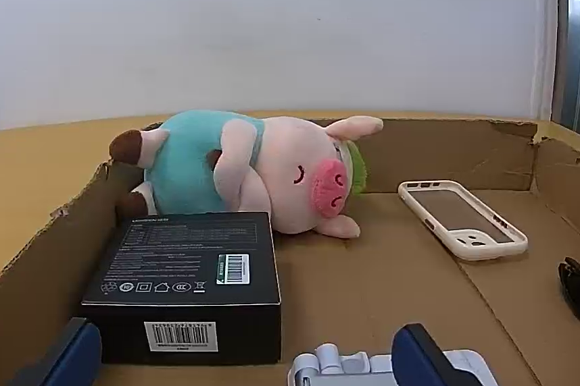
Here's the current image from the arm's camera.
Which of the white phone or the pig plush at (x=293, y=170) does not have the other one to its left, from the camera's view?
the pig plush

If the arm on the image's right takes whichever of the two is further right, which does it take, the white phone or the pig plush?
the white phone

